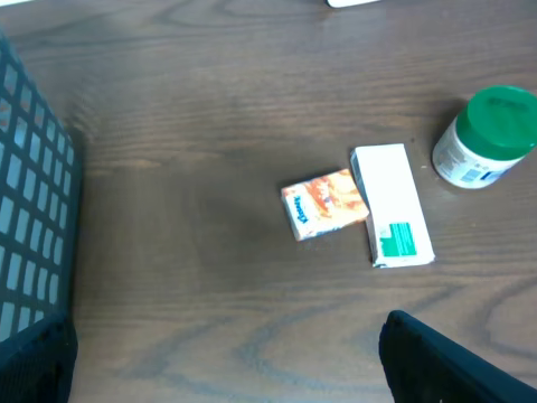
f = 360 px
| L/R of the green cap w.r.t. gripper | Right |
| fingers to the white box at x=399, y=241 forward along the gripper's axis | 220 millimetres |
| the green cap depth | 311 millimetres |
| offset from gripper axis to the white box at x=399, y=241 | Right by 163 millimetres; down by 112 millimetres |
